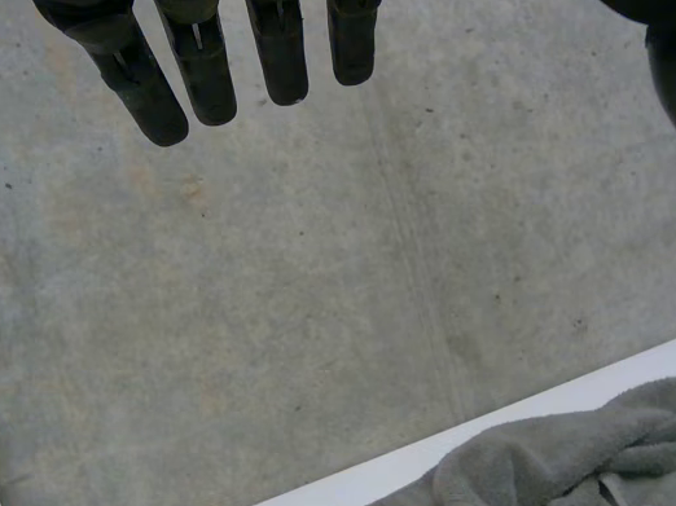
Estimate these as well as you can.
The vector from the surface at 446,159 to the surface at 482,25 has a length of 19.2 centimetres.
Between the surface at 446,159 and the surface at 545,495, the one that lies farther from the camera is the surface at 446,159.
A straight line from the surface at 70,109 to the surface at 545,495 would be 64.8 centimetres long.
Of the surface at 70,109 and the surface at 639,163, the one sitting further away is the surface at 639,163.
Measured point to point, the surface at 244,334 and the surface at 639,163 are 61.7 centimetres apart.
The surface at 569,232 has a depth from the camera of 71.4 centimetres.
The surface at 482,25 sits 69.1 centimetres from the camera.
The distance from the camera to the surface at 244,334 comes out to 65.0 centimetres.
